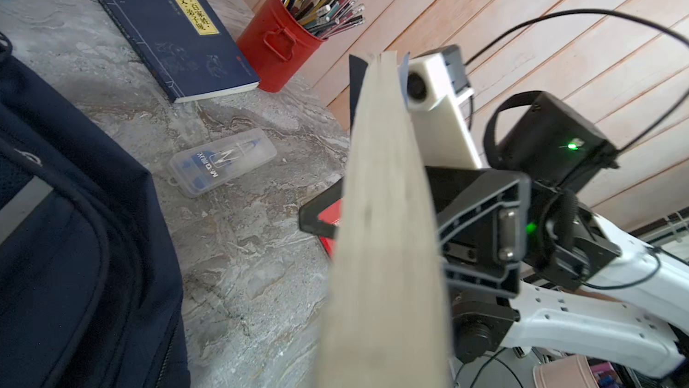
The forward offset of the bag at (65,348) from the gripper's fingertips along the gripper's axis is three centimetres.
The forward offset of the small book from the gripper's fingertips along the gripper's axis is thirty-six centimetres.
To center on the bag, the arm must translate left.
